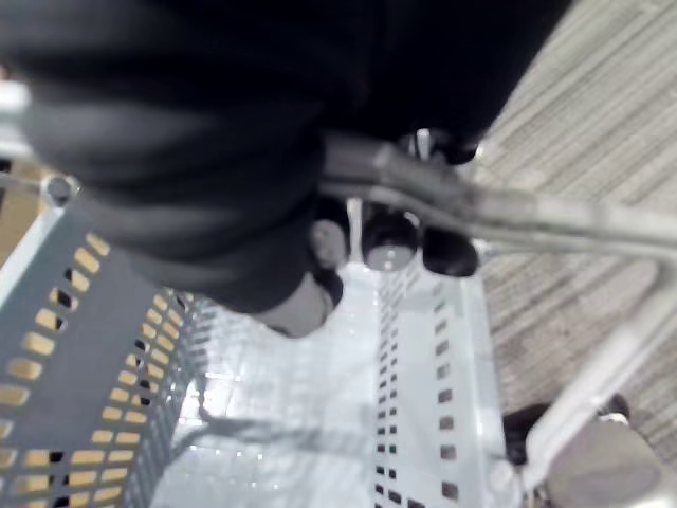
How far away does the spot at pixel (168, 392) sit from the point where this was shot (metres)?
The spot at pixel (168, 392) appears at a camera distance of 0.293 metres.

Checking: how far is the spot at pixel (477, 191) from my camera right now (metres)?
Measured from the camera, the spot at pixel (477, 191) is 0.072 metres away.

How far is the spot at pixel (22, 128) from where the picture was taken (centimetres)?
In camera coordinates, the spot at pixel (22, 128) has a depth of 4.9 centimetres.

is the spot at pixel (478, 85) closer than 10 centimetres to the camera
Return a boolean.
true

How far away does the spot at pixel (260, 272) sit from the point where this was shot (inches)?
Seen from the camera, the spot at pixel (260, 272) lies at a depth of 2.8 inches.

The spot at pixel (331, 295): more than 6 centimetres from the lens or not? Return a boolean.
true

